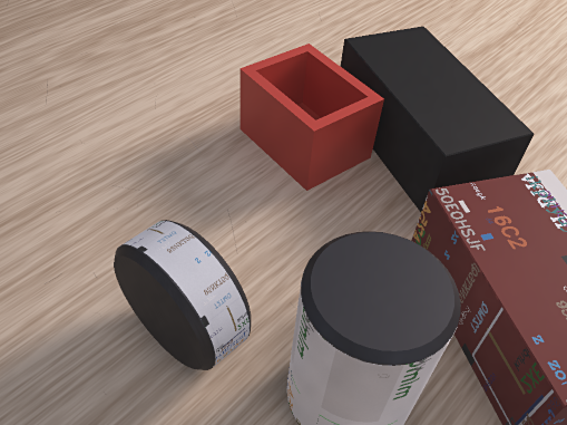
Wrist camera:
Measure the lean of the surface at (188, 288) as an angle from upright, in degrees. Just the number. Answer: 61
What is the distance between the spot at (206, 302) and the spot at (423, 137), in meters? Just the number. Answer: 0.214
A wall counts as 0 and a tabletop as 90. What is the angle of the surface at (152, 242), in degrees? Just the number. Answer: 71
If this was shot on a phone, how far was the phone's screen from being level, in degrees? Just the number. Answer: 43
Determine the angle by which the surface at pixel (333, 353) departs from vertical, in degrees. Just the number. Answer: 1
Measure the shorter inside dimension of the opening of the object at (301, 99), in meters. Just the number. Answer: 0.053
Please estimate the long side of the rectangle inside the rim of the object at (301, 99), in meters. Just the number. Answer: 0.074
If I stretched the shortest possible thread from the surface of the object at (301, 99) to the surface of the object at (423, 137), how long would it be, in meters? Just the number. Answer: 0.007
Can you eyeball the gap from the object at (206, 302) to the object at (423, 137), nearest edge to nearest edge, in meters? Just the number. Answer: 0.180
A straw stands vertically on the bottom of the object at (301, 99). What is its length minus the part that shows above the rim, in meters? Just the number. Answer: 0.051
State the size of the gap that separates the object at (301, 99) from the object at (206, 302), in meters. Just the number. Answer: 0.133
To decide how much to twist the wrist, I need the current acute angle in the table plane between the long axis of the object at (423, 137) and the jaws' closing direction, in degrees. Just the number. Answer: 67
